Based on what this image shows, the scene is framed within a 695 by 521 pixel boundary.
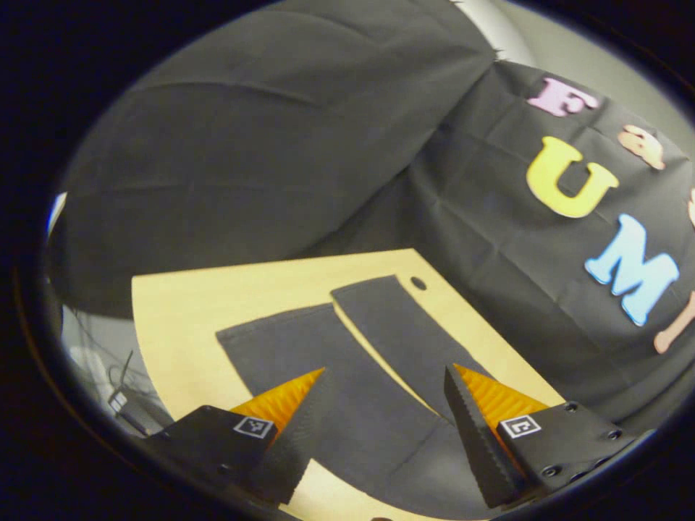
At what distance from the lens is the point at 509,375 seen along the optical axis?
429 millimetres

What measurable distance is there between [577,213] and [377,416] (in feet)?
2.957

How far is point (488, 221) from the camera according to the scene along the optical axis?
795mm

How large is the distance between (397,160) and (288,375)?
1.215 meters

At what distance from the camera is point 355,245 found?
1540mm

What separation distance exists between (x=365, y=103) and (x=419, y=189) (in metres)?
0.593

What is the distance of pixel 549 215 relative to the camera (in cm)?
56.8

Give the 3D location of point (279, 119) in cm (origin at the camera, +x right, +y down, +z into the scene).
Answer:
(-27.9, -57.7, 67.0)

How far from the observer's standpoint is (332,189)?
107.9 centimetres

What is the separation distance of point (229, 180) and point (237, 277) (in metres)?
0.570

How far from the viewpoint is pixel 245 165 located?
0.744 meters

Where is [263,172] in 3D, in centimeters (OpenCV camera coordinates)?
(-34.9, -39.0, 81.6)

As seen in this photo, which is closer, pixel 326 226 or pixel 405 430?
pixel 405 430

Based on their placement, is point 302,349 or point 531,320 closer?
point 302,349

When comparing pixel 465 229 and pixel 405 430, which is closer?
pixel 405 430

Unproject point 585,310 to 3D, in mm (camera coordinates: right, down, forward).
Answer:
(784, 199, 437)

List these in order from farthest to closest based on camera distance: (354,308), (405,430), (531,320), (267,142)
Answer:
(267,142)
(531,320)
(354,308)
(405,430)

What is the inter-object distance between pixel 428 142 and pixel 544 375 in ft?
4.604

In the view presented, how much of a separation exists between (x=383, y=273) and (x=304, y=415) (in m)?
0.561

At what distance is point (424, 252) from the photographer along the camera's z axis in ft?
3.490

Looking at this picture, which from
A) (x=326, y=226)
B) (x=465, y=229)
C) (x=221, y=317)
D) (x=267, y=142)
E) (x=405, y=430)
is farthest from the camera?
(x=326, y=226)

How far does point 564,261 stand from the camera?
52.1 centimetres

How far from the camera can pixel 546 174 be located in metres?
0.558
